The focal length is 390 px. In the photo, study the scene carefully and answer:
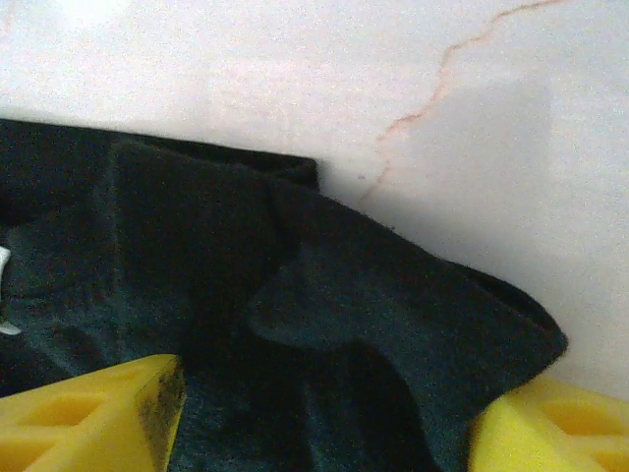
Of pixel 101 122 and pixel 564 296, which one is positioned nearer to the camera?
pixel 564 296

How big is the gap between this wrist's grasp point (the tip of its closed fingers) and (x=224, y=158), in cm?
5.9

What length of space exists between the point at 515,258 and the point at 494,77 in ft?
0.123

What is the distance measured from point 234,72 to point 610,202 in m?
0.087

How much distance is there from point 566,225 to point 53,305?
0.126 meters

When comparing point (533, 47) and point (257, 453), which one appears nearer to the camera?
point (533, 47)

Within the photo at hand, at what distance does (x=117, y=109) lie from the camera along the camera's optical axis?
110 millimetres

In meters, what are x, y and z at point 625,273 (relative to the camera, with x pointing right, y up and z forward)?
(0.062, -0.007, 0.076)

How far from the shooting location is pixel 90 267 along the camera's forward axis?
10.3cm

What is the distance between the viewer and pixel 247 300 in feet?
0.282

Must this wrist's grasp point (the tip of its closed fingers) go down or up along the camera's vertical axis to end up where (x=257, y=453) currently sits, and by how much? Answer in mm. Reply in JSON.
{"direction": "down", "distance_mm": 21}

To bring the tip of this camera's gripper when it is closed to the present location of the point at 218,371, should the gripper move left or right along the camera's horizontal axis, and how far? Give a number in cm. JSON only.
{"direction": "left", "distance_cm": 2.3}

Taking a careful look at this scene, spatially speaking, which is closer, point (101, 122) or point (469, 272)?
point (469, 272)

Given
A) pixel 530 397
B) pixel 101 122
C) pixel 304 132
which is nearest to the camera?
pixel 530 397

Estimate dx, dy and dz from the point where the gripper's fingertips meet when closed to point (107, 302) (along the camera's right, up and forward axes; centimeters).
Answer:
(-5.4, 1.7, 0.4)

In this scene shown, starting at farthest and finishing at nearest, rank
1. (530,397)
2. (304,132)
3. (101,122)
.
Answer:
(101,122)
(304,132)
(530,397)

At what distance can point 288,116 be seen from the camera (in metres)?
0.093

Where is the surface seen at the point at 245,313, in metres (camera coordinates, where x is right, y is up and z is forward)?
(-0.015, -0.017, 0.087)

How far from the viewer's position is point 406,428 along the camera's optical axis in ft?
0.281

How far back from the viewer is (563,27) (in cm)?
7.1

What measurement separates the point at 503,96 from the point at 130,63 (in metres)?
0.095

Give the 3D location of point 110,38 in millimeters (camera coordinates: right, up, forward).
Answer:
(-56, 55, 106)

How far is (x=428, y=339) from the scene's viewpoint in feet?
0.233

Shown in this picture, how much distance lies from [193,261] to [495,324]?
0.204 ft

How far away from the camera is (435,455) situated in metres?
0.083

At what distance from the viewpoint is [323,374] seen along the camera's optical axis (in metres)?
0.089

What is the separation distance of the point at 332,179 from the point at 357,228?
1.9 centimetres
